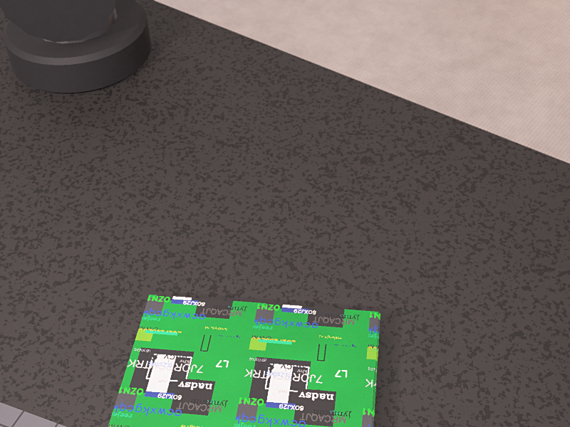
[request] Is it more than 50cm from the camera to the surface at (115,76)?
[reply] yes
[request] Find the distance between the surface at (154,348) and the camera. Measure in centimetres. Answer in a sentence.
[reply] The distance from the camera to the surface at (154,348) comes out to 51.0cm.
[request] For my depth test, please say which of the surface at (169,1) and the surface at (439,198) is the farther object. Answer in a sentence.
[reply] Depth comparison of the surface at (169,1) and the surface at (439,198): the farther is the surface at (169,1).
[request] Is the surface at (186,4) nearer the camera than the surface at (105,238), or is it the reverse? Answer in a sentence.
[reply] Of the surface at (186,4) and the surface at (105,238), the shallower in depth is the surface at (105,238).
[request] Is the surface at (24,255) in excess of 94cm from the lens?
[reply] no
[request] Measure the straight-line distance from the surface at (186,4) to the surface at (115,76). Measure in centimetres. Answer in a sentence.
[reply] A straight line from the surface at (186,4) to the surface at (115,76) would be 194.9cm long.
